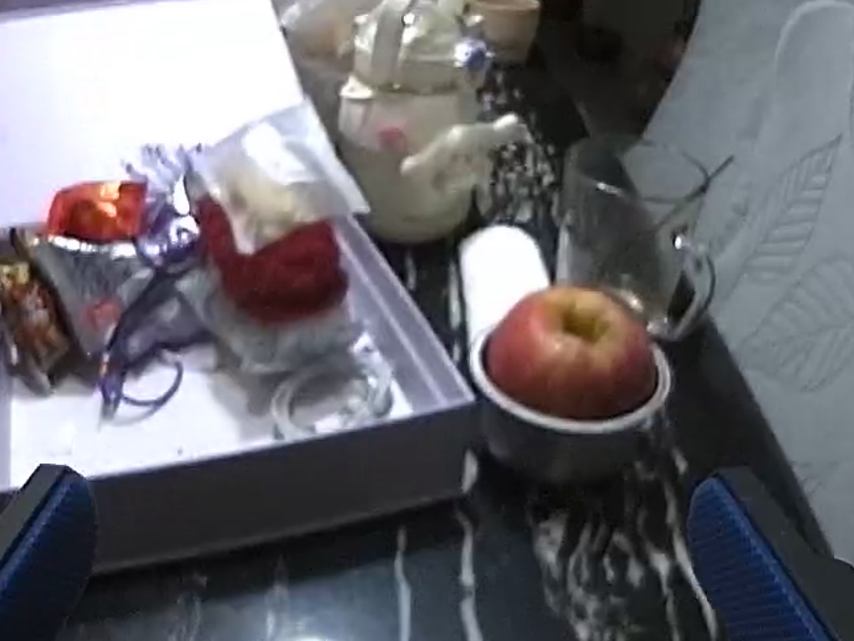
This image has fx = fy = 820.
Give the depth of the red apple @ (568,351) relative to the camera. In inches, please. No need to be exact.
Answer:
14
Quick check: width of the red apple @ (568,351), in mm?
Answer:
78
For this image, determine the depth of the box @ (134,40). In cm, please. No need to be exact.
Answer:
57
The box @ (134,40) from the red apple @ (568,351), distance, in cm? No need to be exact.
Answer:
40
